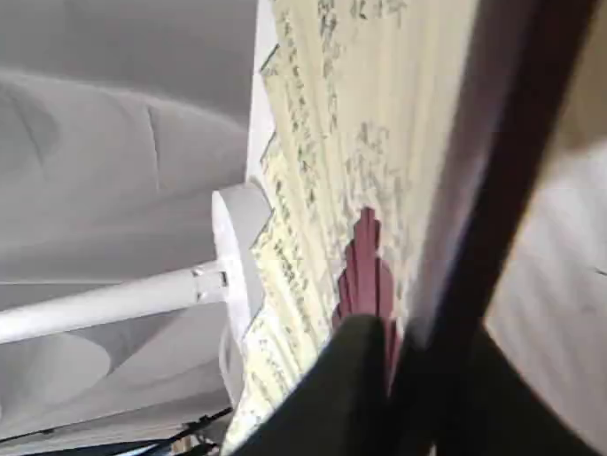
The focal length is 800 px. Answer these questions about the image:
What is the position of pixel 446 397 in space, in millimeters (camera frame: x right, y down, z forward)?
(17, 20, 98)

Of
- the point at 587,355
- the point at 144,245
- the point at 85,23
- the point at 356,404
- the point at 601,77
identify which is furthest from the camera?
the point at 144,245

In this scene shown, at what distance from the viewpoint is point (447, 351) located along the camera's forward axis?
0.092m

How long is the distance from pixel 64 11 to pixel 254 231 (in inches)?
38.93

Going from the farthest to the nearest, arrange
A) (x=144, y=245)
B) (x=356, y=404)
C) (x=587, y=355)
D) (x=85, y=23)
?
1. (x=144, y=245)
2. (x=85, y=23)
3. (x=587, y=355)
4. (x=356, y=404)

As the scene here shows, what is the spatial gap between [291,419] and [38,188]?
78.13 inches

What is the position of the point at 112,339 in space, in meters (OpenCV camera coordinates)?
(-0.643, 0.375, 2.916)

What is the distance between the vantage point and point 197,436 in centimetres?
341.0

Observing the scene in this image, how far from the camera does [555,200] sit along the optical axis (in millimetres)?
205

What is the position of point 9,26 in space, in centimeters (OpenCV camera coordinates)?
(-50.3, -35.1, 147.3)

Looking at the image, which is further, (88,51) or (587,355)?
(88,51)

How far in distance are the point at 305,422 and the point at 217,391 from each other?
356.0 cm

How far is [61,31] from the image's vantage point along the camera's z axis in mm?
1493

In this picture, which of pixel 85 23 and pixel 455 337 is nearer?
pixel 455 337

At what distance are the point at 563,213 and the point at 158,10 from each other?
4.333 feet

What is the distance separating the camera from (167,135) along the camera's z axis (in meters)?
1.862

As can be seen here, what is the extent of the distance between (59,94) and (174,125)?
0.251 metres

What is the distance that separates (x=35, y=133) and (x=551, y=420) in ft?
5.911

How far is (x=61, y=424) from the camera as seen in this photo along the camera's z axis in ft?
11.300

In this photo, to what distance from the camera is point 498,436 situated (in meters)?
0.081

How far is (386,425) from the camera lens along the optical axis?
102mm

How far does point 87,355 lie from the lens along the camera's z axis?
297.9 cm

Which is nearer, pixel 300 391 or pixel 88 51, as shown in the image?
pixel 300 391
